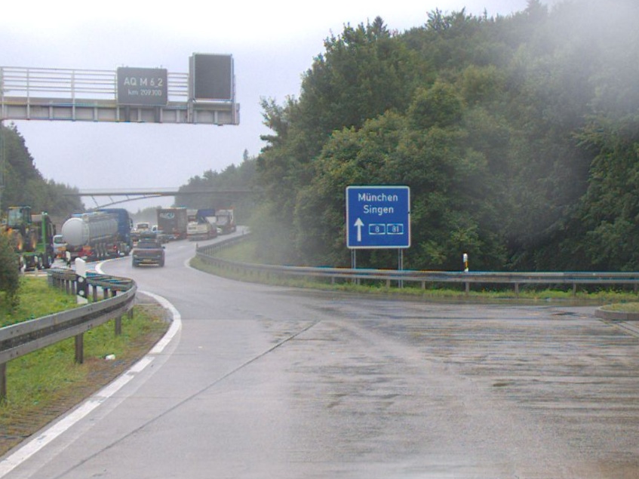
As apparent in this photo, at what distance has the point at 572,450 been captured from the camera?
8881mm

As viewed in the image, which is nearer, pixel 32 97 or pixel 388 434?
pixel 388 434

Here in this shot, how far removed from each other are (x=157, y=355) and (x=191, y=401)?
4381 mm

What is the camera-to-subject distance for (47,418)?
10619mm

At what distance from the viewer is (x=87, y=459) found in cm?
869

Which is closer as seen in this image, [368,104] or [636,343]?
[636,343]

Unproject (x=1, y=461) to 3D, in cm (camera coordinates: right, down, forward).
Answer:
(-218, 145, 856)

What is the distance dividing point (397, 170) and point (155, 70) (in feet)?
39.3

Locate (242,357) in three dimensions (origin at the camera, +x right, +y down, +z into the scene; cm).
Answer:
(-101, 149, 1622)

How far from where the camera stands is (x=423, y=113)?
52.7 metres

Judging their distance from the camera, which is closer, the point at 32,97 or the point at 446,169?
the point at 32,97

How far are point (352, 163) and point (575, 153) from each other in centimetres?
1331

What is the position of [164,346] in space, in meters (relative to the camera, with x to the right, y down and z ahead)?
(-2.24, 1.48, 17.86)

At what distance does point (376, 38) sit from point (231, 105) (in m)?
18.9

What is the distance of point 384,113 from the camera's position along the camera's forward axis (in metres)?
54.2

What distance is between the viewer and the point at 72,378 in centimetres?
1352

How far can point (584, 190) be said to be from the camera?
59459 millimetres

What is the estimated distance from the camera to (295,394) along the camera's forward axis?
39.7ft

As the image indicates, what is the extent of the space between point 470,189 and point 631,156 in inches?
272

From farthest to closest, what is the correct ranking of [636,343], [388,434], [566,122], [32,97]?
1. [566,122]
2. [32,97]
3. [636,343]
4. [388,434]

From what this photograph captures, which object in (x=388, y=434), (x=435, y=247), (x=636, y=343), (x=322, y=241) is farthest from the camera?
(x=322, y=241)

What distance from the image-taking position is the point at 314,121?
61868 mm

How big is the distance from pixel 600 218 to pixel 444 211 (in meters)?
9.70
